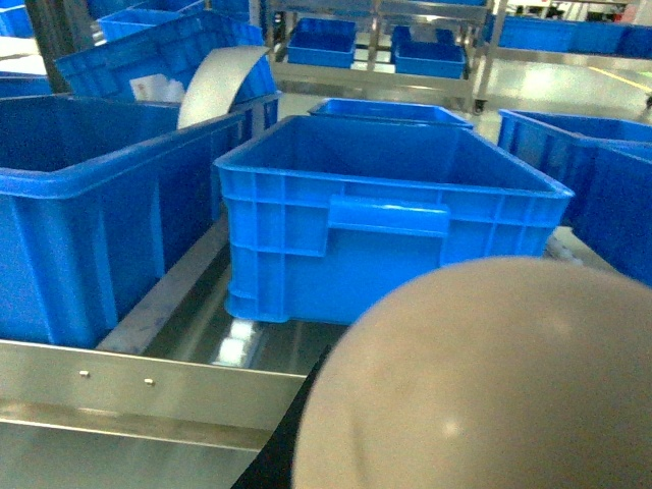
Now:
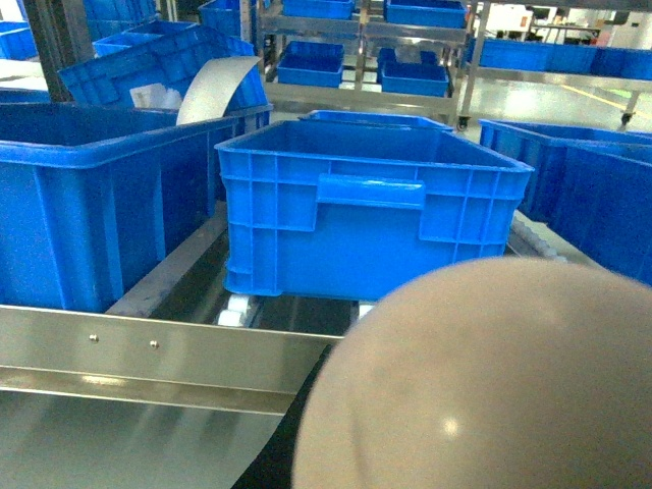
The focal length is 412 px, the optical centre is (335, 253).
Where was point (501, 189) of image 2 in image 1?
[535, 216]
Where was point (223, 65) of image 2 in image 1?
[228, 56]
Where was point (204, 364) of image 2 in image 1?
[204, 402]
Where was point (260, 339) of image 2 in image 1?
[262, 379]
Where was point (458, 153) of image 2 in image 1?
[482, 158]
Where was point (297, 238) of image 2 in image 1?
[306, 263]
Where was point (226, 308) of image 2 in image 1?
[228, 335]
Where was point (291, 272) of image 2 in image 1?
[299, 298]
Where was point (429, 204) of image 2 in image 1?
[453, 230]
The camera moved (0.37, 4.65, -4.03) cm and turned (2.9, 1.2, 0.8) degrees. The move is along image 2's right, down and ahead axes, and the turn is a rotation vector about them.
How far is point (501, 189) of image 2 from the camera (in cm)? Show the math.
Match in image 1: (535, 216)
Lens distortion: small
With the camera's turn undone = (535, 216) rotated by (-2.9, -1.2, -0.8) degrees = (523, 235)
Disparity in y = 235 - 189 = 46 px
Pixels from centre = 235 - 253 = -18 px
Depth = (focal length * move down - pixels from centre * move ahead) / disparity = (412 * 4.65 - (-18) * (-4.03)) / 46 = (1915.8 - 72.54) / 46 = 1843.26 / 46 = 40.1 cm
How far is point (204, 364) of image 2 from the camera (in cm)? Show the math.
Match in image 1: (204, 402)
Lens distortion: small
With the camera's turn undone = (204, 402) rotated by (-2.9, -1.2, -0.8) degrees = (194, 429)
Disparity in y = 429 - 364 = 65 px
Pixels from centre = 429 - 253 = 176 px
Depth = (focal length * move down - pixels from centre * move ahead) / disparity = (412 * 4.65 - 176 * (-4.03)) / 65 = (1915.8 - (-709.28)) / 65 = 2625.08 / 65 = 40.4 cm
